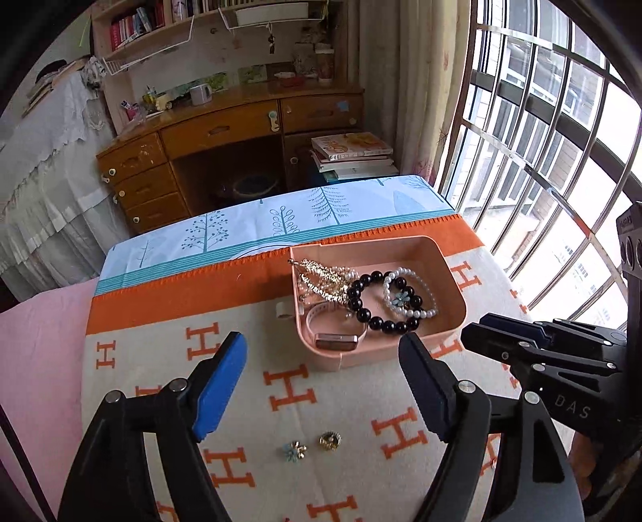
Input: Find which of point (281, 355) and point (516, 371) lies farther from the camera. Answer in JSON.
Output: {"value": "point (281, 355)"}
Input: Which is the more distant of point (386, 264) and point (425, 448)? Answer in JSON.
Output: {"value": "point (386, 264)"}
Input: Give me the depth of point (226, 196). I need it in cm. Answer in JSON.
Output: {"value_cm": 116.6}
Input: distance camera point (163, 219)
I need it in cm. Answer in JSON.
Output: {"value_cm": 103.2}
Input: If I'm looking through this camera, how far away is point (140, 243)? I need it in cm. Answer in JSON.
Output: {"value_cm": 37.2}
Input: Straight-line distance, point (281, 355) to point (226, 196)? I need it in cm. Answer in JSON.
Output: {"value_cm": 112.3}
